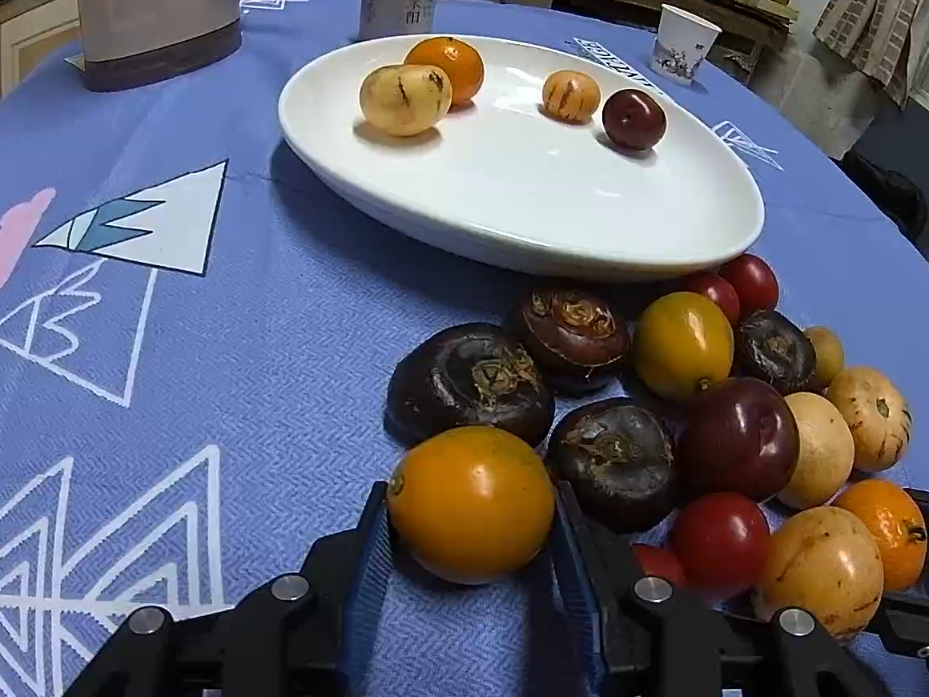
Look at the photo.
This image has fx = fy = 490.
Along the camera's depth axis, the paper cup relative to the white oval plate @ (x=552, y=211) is farther.
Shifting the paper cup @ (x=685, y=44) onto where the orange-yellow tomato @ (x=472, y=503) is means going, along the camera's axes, 23.4 centimetres to the left, 38.6 centimetres down and 31.8 centimetres back.
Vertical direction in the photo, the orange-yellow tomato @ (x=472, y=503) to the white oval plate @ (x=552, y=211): up.
